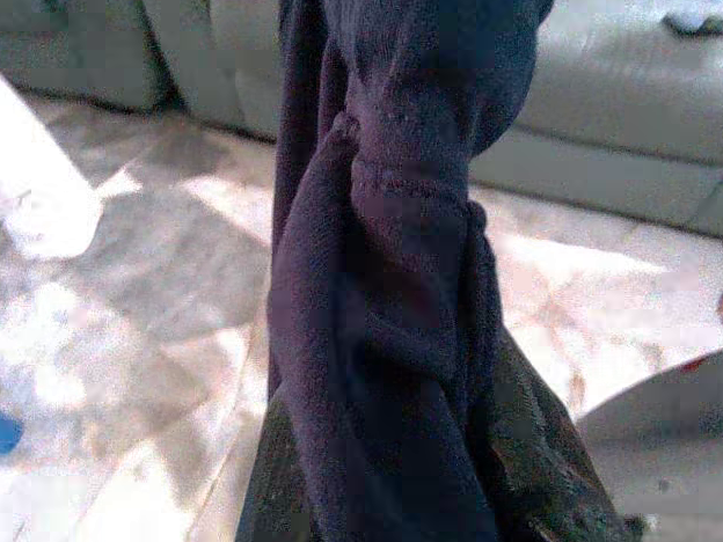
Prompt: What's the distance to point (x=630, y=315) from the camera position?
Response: Maybe 38.6 inches.

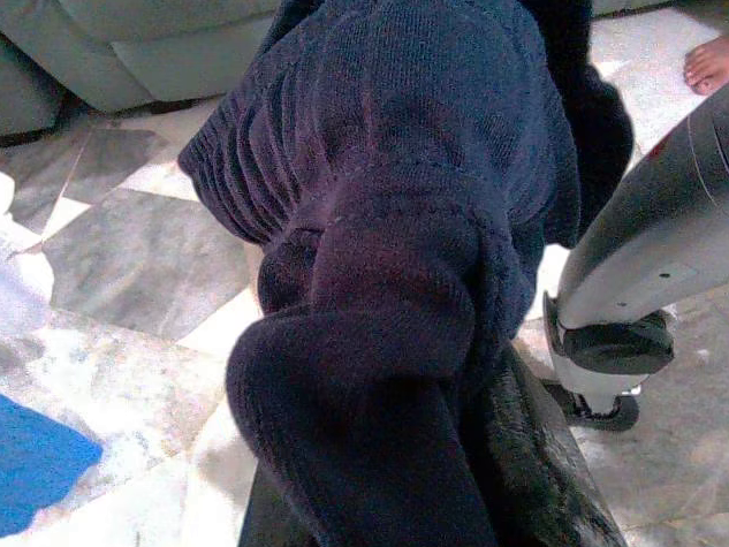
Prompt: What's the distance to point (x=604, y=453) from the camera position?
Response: Maybe 25.6 inches.

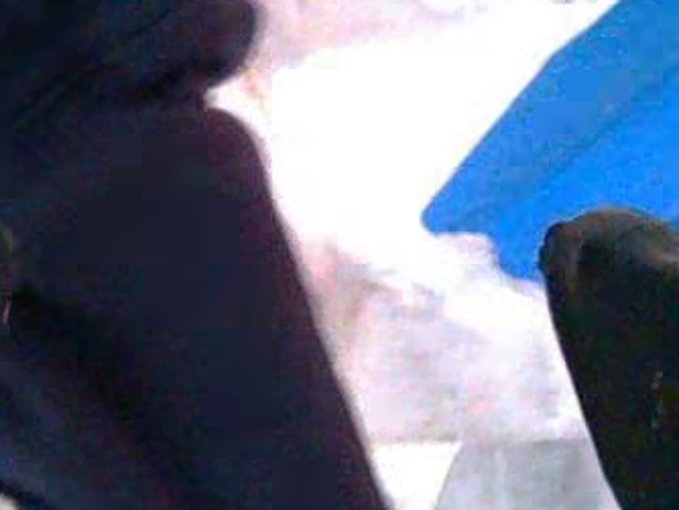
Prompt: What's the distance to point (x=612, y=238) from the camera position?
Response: Maybe 3.6 inches.

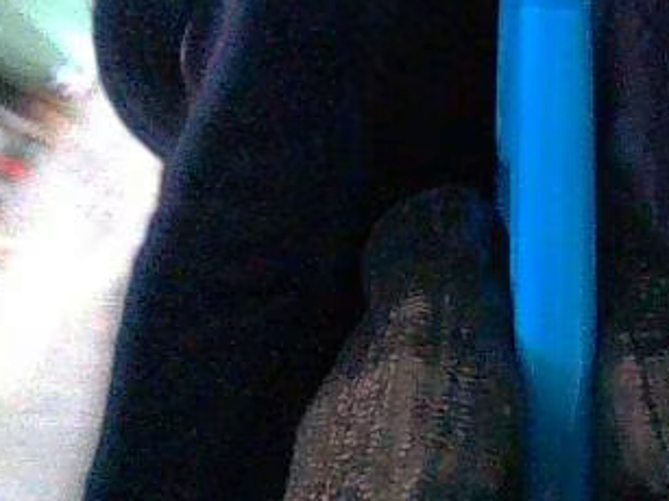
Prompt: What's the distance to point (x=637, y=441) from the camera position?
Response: Maybe 2.3 inches.

